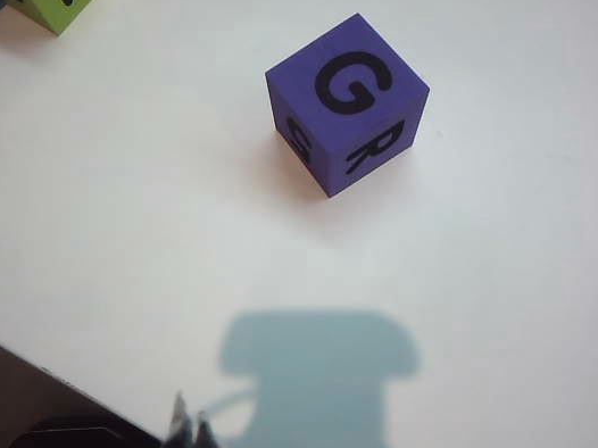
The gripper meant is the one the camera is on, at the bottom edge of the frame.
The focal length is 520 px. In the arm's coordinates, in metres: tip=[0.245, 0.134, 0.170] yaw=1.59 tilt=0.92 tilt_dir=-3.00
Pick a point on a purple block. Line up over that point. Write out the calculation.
Purple block: at (349, 100)
Spot straight below the gripper: (273, 429)
Error right in the picture ≈ 0.037 m
Error up in the picture ≈ 0.129 m
Picture right, in the arm's axes = (cos(yaw), sin(yaw)) = (cos(1.59), sin(1.59)) = (-0.019, 1.000)
Picture up, in the arm's axes = (-sin(yaw), cos(yaw)) = (-1.000, -0.019)
Move = error right × picture right + error up × picture up = 0.037 × (-0.019, 1.000) + 0.129 × (-1.000, -0.019) = (-0.130, 0.035) m
Goal = tip + move = (0.245, 0.134) + (-0.130, 0.035) = (0.115, 0.169) m
Length of the move = √((-0.130)² + 0.035²) = 0.135 m
Already lined up (within 0.02 m)? 0.135 ≥ 0.02, so no
